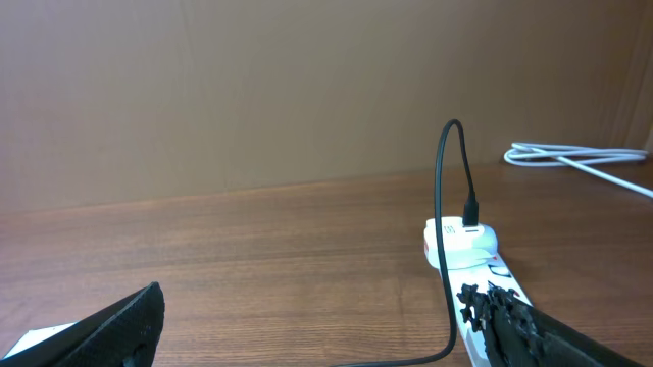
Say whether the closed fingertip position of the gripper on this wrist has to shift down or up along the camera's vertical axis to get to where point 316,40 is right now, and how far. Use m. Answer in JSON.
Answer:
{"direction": "up", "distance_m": 0.270}

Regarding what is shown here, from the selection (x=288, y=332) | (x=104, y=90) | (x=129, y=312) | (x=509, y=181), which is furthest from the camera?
(x=104, y=90)

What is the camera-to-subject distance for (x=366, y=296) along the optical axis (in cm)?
35.4

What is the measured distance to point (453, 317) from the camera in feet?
1.02

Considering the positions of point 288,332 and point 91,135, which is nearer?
point 288,332

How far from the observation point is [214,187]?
2.179 feet

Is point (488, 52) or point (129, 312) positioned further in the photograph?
point (488, 52)

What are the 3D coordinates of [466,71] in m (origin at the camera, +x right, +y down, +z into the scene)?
(0.243, -0.188, 0.557)

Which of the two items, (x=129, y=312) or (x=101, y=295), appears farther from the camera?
(x=101, y=295)

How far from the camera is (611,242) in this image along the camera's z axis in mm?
381

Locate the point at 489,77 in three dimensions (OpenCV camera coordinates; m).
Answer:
(0.283, -0.178, 0.560)

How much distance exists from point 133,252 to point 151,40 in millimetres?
350

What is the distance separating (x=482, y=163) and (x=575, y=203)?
0.601ft

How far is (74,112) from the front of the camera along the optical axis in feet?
2.00

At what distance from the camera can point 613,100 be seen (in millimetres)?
568

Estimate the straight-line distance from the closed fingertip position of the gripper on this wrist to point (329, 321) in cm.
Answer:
25.8

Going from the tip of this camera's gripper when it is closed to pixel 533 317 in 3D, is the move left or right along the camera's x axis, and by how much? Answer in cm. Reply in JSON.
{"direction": "right", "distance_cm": 4.7}

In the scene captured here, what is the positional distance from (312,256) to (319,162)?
245 mm

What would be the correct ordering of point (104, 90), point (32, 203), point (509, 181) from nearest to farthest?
point (509, 181), point (104, 90), point (32, 203)

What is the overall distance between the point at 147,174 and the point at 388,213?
48.1cm

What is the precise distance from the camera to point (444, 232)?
1.122 feet

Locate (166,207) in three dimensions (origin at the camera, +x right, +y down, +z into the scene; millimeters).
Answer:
(-299, 47, 630)

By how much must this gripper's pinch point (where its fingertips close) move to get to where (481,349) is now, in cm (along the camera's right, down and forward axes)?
(12.8, 10.0, 17.0)

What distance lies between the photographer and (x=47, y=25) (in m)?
0.55

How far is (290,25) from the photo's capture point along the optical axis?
53.7 cm

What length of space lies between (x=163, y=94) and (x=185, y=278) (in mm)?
345

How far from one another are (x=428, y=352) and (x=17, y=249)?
0.67m
